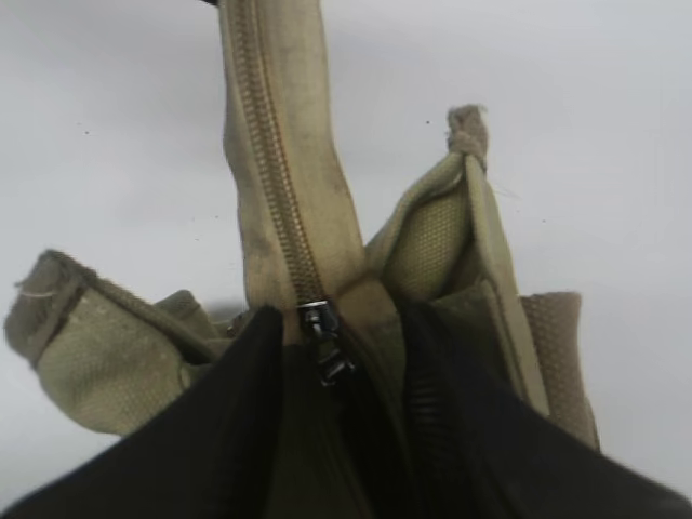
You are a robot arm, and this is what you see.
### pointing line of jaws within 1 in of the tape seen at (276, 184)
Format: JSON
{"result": false}

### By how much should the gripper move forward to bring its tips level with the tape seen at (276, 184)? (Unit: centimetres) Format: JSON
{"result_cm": 0.8}

